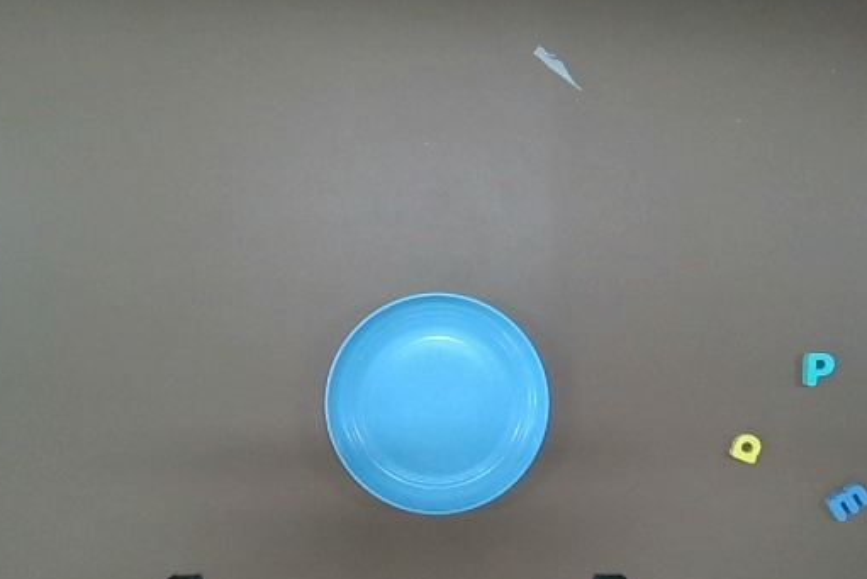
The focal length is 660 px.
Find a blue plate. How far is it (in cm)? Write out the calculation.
Position in the image: (438, 391)
Endpoints: (326, 404), (548, 404)
Size in pixels = 548 - 326 = 222 px
True size ~ 19.6 cm
Depth = focal length * true size / size in pixels = 660 * 19.6 / 222 = 58.3 cm
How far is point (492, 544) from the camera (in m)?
0.614
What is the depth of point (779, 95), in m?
0.594
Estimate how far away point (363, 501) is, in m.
0.609
